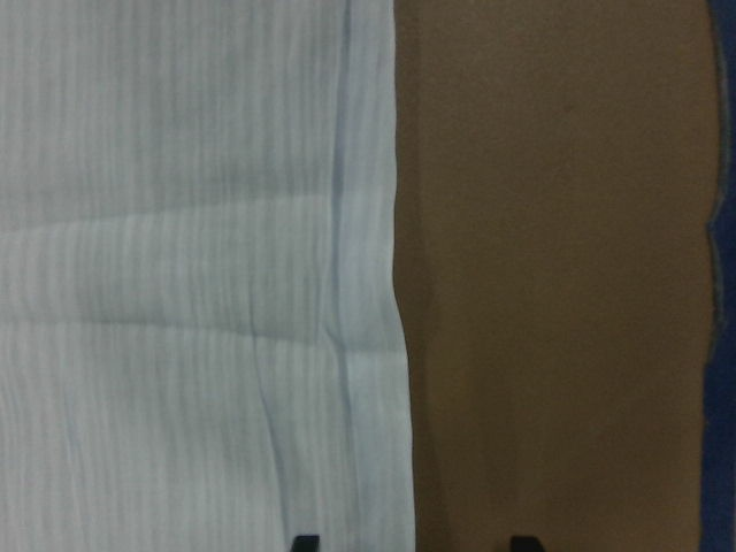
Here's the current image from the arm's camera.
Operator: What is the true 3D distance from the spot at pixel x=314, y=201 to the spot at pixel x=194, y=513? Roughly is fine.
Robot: 10 cm
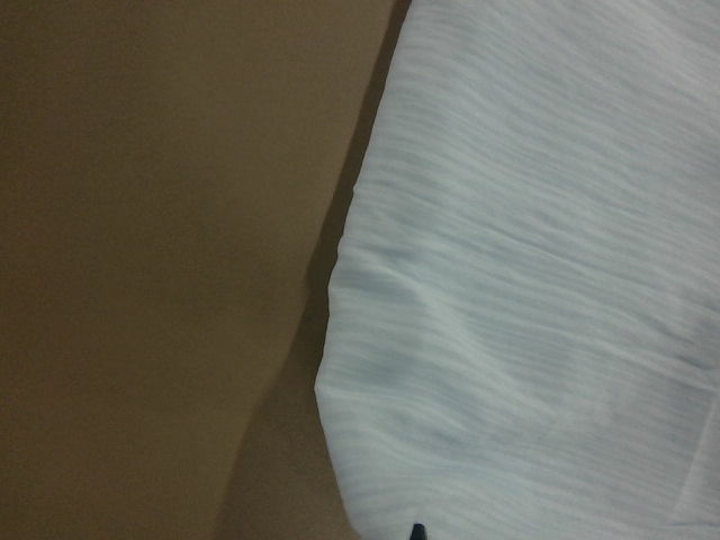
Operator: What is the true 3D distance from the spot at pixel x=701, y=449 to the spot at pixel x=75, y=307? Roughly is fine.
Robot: 26 cm
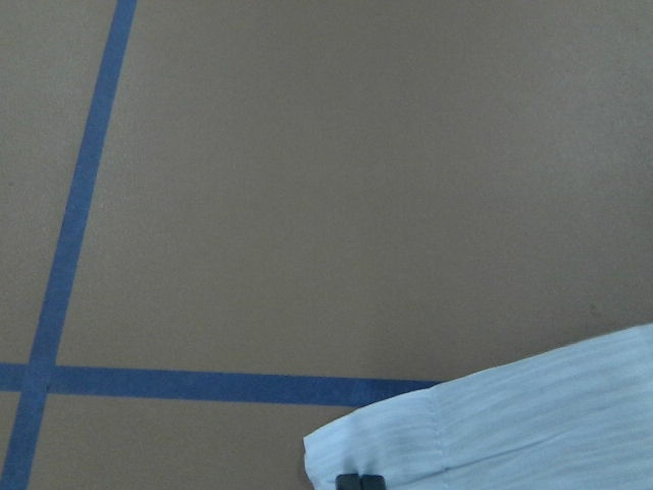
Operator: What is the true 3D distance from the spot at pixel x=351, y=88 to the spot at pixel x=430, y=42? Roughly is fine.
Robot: 5 cm
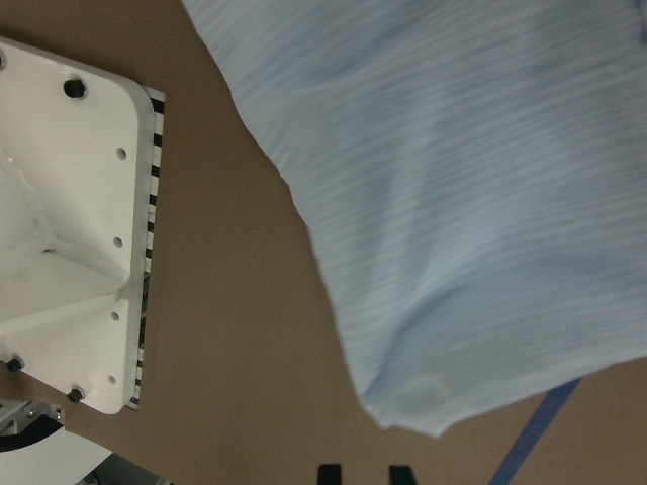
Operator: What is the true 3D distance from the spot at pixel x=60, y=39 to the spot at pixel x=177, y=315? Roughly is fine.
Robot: 19 cm
